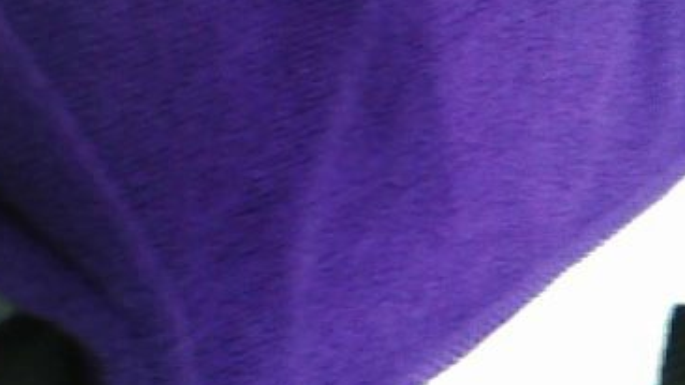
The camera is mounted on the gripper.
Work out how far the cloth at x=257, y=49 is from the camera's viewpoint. 134 mm
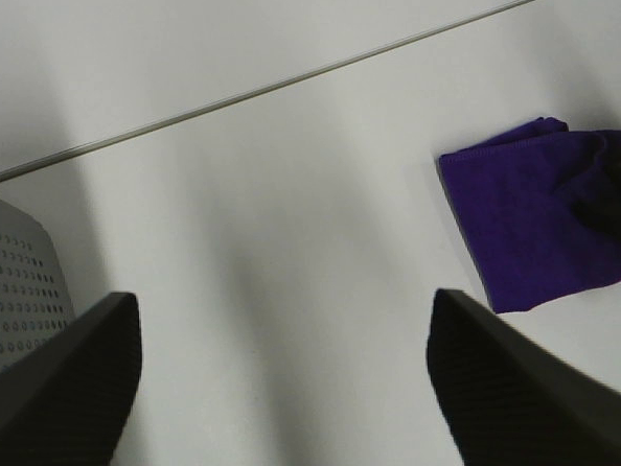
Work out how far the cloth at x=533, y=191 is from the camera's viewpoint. 401 mm
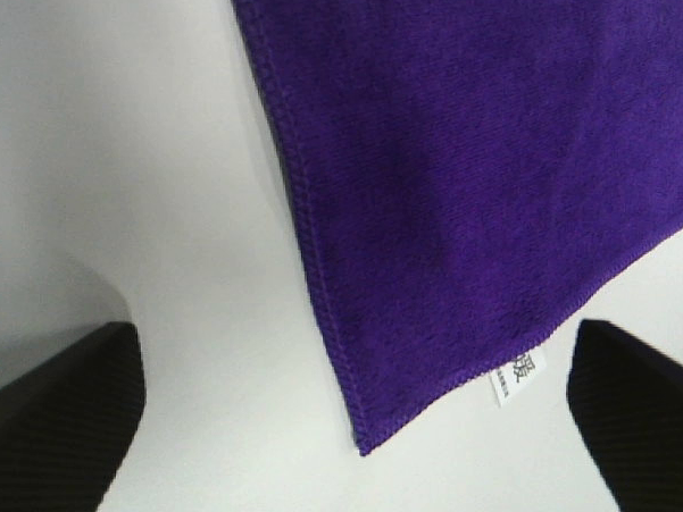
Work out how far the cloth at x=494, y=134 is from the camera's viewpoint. 171 mm
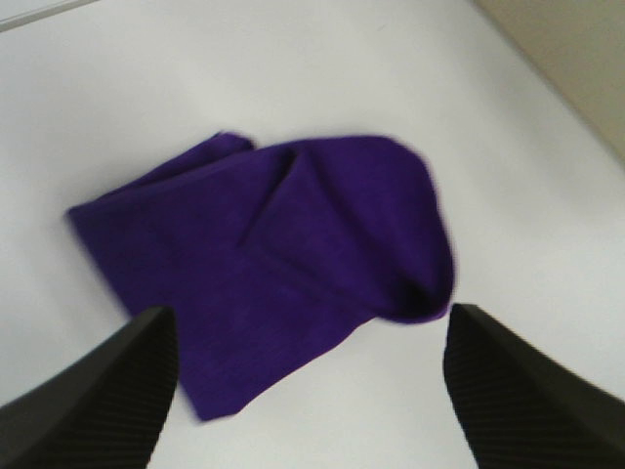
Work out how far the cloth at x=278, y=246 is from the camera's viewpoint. 277 mm
